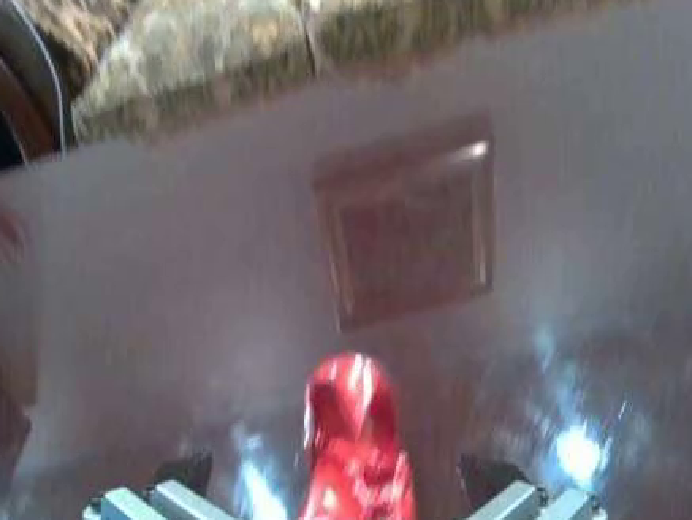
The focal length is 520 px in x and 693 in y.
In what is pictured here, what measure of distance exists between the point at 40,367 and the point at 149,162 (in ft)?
0.877

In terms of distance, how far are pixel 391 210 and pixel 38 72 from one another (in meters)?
0.927

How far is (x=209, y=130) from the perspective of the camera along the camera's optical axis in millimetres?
659

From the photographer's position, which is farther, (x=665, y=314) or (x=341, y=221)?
(x=341, y=221)

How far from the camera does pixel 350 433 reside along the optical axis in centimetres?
26.4

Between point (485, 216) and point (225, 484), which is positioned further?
point (485, 216)

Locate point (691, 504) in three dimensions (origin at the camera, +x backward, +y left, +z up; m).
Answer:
(-0.272, -0.178, -0.095)

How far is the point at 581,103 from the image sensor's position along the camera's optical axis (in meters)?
0.542

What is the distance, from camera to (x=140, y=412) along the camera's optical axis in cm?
37.4

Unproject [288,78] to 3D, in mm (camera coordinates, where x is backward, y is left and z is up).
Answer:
(-1065, 119, 279)

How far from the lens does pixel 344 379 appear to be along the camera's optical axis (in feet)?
0.913

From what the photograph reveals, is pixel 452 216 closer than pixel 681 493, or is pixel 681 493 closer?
pixel 681 493

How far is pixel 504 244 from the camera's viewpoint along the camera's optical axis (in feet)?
1.396

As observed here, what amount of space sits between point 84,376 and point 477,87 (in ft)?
1.540

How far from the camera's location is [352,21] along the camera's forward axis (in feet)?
3.387

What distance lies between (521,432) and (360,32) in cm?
83.7

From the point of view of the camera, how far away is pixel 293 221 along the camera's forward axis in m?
0.500

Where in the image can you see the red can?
(355, 439)
